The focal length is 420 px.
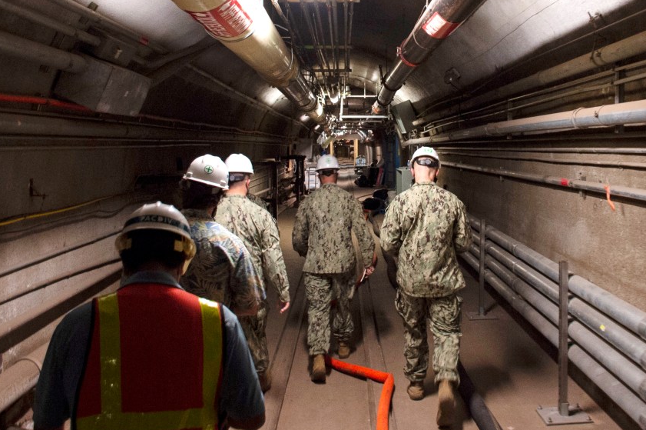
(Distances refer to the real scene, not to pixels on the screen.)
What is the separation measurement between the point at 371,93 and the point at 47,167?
1336 cm

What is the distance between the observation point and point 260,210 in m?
3.20

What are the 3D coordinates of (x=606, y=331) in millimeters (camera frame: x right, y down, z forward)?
(1809, 745, 2745)

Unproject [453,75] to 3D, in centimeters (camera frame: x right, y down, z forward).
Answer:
(181, -194, 588)

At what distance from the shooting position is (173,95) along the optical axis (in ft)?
16.4

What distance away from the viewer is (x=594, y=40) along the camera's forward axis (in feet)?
10.0

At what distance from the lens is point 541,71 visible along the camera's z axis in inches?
153

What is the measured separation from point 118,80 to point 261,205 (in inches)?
59.9

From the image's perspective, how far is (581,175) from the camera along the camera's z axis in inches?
134

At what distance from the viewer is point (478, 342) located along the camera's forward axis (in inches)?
167

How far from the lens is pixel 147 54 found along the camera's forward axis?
390cm

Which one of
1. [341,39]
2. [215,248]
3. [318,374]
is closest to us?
[215,248]

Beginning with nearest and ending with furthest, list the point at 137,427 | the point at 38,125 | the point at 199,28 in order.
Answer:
the point at 137,427
the point at 38,125
the point at 199,28

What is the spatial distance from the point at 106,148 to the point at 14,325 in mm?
1797

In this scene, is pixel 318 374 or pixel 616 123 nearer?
pixel 616 123

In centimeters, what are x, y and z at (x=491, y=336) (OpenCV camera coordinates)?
(172, 124, 438)

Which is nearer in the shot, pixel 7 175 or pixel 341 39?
pixel 7 175

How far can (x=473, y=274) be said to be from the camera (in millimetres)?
6359

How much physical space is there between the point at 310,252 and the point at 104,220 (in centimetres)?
200

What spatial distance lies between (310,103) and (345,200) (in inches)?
184

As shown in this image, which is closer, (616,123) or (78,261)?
(616,123)

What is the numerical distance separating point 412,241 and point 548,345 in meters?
1.95

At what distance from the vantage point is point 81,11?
2648mm
